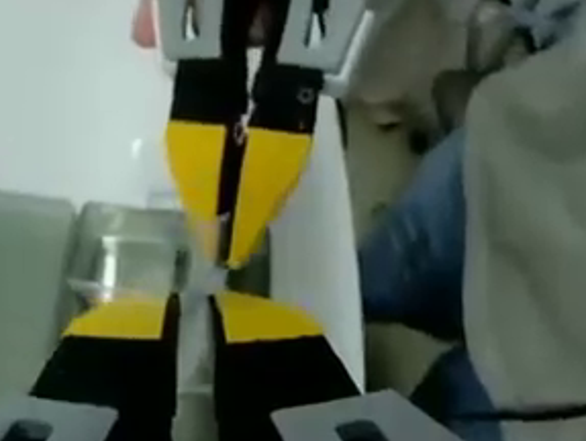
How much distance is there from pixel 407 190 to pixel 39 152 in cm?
37.2

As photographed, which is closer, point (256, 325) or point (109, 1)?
point (256, 325)

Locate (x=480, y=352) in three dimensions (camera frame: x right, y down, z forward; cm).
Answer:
(13.1, 9.6, 27.0)

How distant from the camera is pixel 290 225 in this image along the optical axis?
329mm

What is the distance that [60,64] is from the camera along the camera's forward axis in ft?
1.061

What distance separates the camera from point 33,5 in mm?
341

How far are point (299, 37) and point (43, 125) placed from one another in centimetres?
25.9

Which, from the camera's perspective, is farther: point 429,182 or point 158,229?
point 429,182

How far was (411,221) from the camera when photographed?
43.8 centimetres

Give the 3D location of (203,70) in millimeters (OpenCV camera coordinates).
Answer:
(-29, -49, 135)

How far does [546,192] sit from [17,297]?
0.324 metres

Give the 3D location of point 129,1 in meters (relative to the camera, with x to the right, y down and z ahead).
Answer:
(-0.163, -0.222, 0.378)

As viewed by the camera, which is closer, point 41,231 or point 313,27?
point 313,27

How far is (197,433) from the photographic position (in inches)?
9.83

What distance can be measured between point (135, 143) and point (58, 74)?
103 millimetres

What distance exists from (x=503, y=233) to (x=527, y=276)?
38mm

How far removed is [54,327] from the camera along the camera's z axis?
0.213m

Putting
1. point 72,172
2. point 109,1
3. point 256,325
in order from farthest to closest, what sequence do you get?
point 109,1
point 72,172
point 256,325

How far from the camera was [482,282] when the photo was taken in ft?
0.918

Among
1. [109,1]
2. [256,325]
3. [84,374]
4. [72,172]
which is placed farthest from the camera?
[109,1]

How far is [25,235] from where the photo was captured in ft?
0.801

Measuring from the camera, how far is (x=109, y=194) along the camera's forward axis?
0.294 metres

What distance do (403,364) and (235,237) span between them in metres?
1.000
